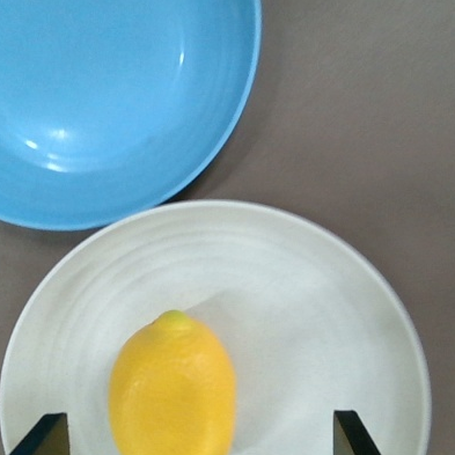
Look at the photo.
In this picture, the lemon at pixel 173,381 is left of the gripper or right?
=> left
